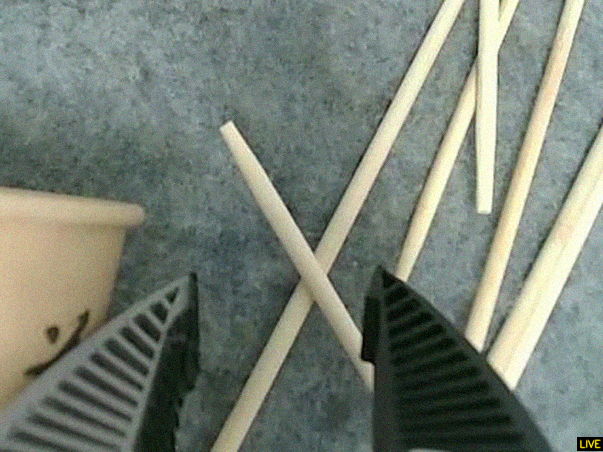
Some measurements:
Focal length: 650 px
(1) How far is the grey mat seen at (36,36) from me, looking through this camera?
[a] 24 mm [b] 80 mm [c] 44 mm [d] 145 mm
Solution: [d]
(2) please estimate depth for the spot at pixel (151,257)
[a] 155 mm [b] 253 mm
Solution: [a]
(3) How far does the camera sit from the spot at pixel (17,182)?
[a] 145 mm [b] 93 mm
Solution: [a]
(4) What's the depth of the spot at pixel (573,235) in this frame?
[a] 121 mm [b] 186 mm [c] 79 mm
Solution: [b]
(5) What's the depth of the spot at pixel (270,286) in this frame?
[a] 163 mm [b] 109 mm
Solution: [a]
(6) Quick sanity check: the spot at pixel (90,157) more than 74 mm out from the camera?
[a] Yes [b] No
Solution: [a]
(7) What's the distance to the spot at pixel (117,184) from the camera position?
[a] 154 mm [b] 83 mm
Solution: [a]
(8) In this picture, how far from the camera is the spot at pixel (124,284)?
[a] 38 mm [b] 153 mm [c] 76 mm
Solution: [b]
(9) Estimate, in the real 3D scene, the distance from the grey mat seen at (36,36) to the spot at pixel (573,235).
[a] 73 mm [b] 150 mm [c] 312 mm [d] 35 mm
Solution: [b]
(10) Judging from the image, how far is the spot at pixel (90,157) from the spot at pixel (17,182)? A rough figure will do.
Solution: 17 mm
